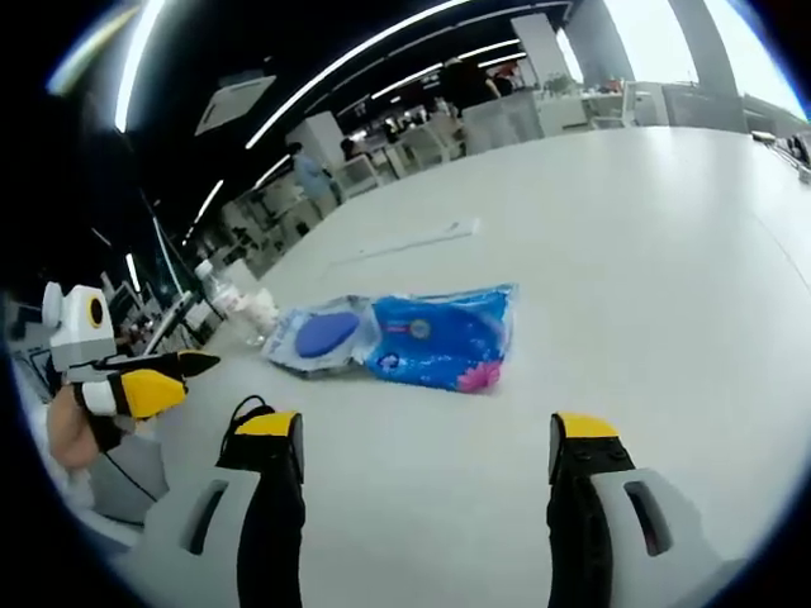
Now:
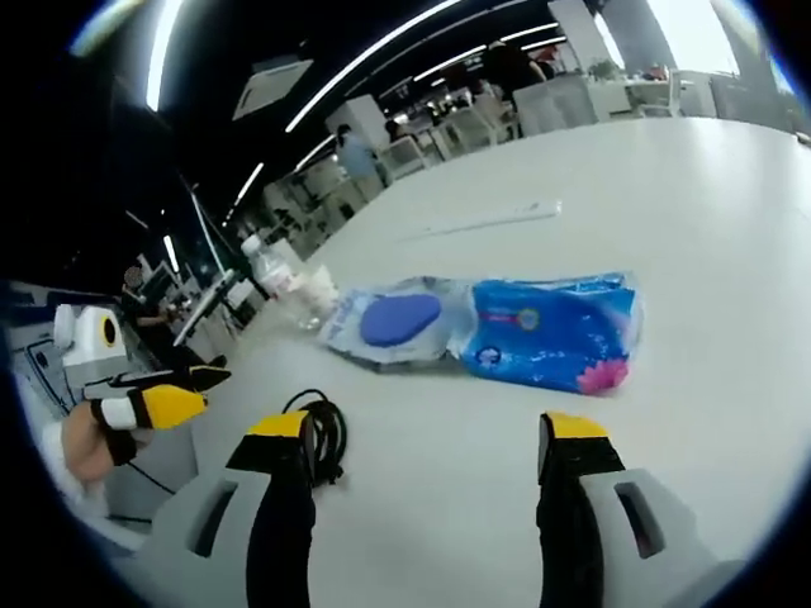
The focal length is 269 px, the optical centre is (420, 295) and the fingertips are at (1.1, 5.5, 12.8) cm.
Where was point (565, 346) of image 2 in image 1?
[452, 351]
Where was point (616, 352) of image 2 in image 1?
[495, 355]
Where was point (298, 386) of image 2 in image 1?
[244, 395]
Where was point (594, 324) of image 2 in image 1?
[476, 331]
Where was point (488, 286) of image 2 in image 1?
[386, 302]
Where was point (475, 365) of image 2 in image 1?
[378, 370]
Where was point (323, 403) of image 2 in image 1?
[264, 408]
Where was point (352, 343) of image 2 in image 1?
[288, 356]
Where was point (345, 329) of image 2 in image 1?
[283, 345]
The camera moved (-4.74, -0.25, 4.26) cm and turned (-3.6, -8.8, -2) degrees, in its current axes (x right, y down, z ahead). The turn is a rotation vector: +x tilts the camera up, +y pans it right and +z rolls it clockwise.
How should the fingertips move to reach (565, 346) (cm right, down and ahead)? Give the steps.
Same point in image 1: (452, 351)
Lens distortion: too large to triangulate
Depth ~ 17.3 cm
Right of the camera ~ 10.5 cm
Down from the camera ~ 3.7 cm
From the fingertips = (right, down, depth) - fingertips = (10.5, 3.7, 17.3) - (1.1, 5.5, 12.8) = (9.4, -1.8, 4.5) cm
Between the fingers? no
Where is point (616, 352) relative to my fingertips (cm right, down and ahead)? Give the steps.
Same point in image 1: (495, 355)
Lens distortion: too large to triangulate
Depth ~ 14.3 cm
Right of the camera ~ 13.2 cm
Down from the camera ~ 3.9 cm
From the fingertips = (right, down, depth) - fingertips = (13.2, 3.9, 14.3) - (1.1, 5.5, 12.8) = (12.1, -1.6, 1.5) cm
Between the fingers? no
